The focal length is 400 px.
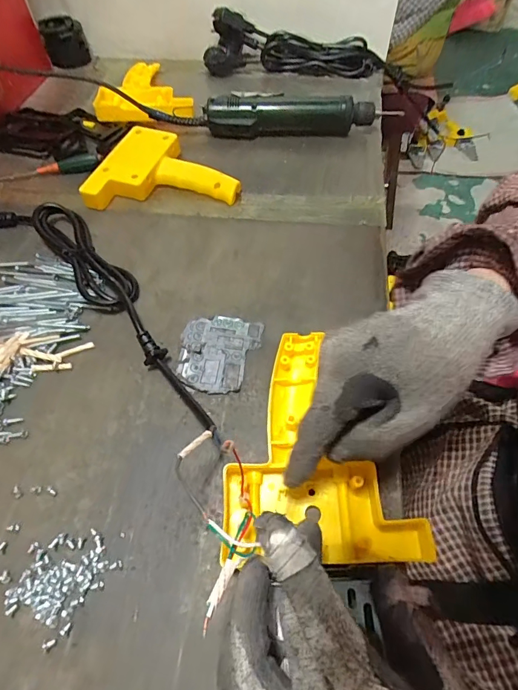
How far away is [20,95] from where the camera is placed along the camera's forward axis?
552 mm

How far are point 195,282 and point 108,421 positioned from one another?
5.83 inches

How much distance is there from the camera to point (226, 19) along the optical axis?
22.00 inches

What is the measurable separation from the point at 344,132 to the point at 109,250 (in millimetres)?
337

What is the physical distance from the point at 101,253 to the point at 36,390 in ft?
0.480

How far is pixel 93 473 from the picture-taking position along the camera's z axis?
0.960ft

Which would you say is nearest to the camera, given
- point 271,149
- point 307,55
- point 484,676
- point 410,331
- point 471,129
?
point 410,331

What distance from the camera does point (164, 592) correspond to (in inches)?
9.98

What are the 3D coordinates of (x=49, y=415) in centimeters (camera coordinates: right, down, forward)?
(-16.3, 5.4, 31.7)

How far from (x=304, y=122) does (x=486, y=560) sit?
20.13 inches

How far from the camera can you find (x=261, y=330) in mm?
354

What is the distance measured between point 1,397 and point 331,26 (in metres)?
0.729

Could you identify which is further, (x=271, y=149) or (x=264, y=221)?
(x=271, y=149)

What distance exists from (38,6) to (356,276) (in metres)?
0.678

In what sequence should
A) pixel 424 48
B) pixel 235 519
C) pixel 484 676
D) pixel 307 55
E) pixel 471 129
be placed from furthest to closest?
pixel 471 129 → pixel 424 48 → pixel 307 55 → pixel 484 676 → pixel 235 519

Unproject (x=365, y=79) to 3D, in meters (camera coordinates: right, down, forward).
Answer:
(0.164, -0.407, 0.603)

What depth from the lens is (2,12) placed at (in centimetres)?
54.3

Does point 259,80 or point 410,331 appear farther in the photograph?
point 259,80

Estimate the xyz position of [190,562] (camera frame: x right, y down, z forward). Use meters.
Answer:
(-0.043, 0.139, 0.261)

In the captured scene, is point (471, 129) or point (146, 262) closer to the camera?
point (146, 262)

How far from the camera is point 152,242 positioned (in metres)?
0.417

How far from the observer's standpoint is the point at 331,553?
0.257 m

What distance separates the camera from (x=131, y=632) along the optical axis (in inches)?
9.58
